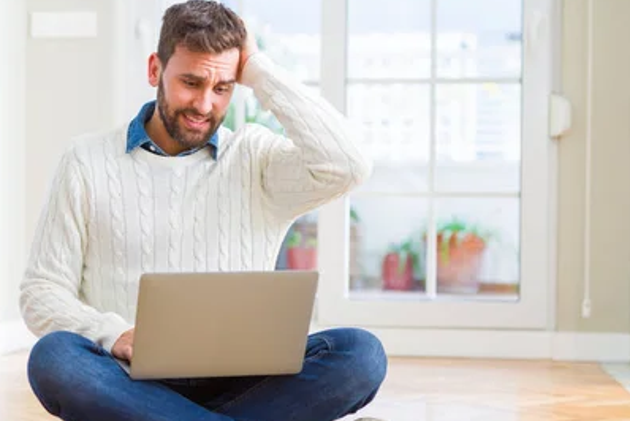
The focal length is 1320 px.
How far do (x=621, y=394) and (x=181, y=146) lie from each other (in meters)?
2.03

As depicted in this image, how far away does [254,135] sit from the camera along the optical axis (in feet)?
8.94

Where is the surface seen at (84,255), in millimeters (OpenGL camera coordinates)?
(-462, -90, -2630)

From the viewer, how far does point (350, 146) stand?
258 cm

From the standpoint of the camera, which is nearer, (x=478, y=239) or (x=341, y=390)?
(x=341, y=390)

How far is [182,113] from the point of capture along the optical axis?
255 cm

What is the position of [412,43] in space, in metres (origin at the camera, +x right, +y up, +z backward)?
(0.40, 0.68, -5.42)

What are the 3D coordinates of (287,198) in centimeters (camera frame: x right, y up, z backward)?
(-6, 2, -267)

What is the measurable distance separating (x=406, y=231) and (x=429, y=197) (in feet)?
0.60

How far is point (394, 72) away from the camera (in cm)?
541

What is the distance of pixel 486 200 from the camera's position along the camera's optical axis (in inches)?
210

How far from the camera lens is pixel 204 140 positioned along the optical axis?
8.54ft

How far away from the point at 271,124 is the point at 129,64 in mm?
1433

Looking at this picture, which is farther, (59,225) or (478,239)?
(478,239)

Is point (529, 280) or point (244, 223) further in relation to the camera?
point (529, 280)

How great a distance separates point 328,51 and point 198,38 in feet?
9.62

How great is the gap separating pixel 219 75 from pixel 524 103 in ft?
9.61

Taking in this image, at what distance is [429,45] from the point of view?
5.40 metres

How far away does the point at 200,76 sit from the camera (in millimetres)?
2519

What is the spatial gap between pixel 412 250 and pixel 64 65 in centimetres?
163

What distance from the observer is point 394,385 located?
4232 mm
